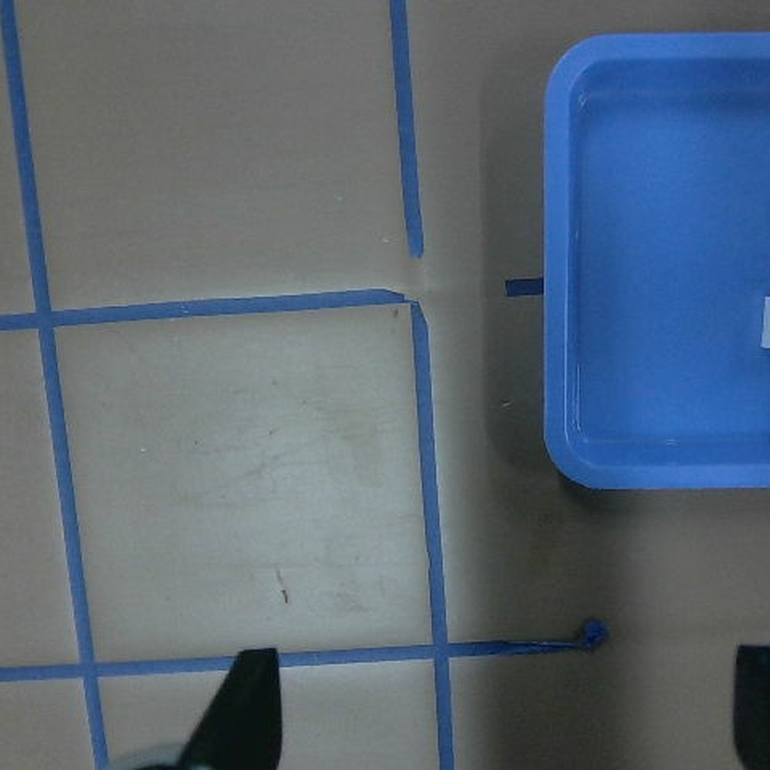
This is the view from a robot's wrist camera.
[request] Sideways distance, fingertips to the tray seen at x=729, y=169, in inches? A rough figure will do. Say it as you would aloud.
[reply] six inches to the right
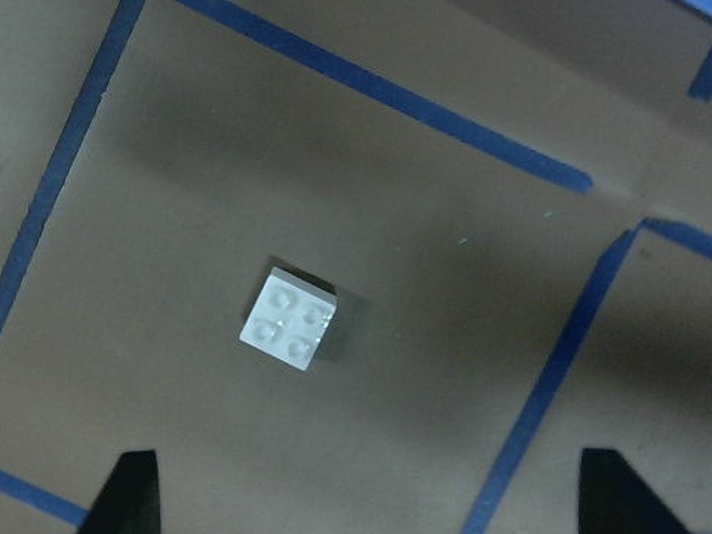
[request] Sideways distance, fingertips to the block seen at x=292, y=312, in inches? A rough figure will do. Say it as you would aloud.
[reply] one inch to the left
